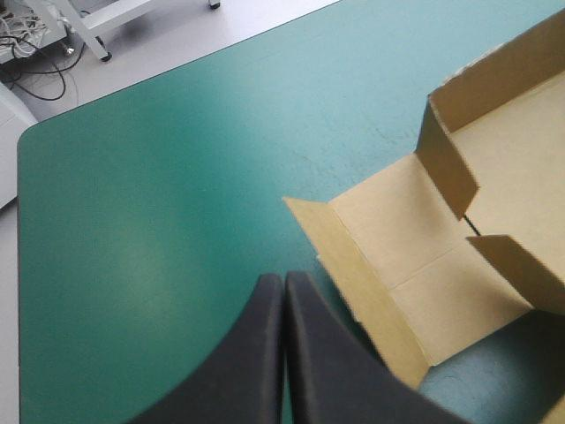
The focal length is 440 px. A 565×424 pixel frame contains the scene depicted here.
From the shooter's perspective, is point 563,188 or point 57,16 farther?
point 57,16

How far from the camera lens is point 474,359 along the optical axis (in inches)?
16.44

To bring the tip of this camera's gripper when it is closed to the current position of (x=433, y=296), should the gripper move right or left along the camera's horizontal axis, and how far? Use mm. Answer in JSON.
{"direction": "right", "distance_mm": 155}

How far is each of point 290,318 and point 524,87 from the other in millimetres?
457

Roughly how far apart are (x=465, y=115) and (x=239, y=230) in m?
0.283

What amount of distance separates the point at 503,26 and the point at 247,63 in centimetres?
36.0

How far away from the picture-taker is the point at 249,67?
0.657 m

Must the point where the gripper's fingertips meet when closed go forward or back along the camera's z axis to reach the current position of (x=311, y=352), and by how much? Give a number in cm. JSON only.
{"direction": "back", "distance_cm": 4.2}

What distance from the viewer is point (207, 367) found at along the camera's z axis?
0.074 metres

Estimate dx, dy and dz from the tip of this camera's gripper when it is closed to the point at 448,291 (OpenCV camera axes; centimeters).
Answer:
(16.8, 7.0, 32.1)

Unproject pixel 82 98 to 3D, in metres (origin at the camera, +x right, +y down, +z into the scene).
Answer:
(-0.847, -0.398, 1.902)

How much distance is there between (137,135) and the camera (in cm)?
63.3

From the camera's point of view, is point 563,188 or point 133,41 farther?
point 133,41

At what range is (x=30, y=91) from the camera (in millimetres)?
1967

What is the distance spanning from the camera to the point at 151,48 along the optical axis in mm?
1976

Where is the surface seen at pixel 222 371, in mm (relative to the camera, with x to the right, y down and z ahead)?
(-9, 30, 73)

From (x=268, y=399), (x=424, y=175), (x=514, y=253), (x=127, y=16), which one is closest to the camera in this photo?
(x=268, y=399)

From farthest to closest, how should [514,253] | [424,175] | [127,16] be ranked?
[127,16], [424,175], [514,253]

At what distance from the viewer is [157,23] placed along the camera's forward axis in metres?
2.046

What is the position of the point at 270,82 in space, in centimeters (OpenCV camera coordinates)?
(-1.2, -15.7, 63.4)

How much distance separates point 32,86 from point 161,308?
6.142 feet

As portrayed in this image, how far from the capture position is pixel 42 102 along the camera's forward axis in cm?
192.2

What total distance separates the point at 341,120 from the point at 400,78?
10.2cm

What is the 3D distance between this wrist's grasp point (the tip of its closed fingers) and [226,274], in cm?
39.3

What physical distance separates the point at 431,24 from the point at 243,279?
0.446 m

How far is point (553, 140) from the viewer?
44.5 cm

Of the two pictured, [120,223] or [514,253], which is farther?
[120,223]
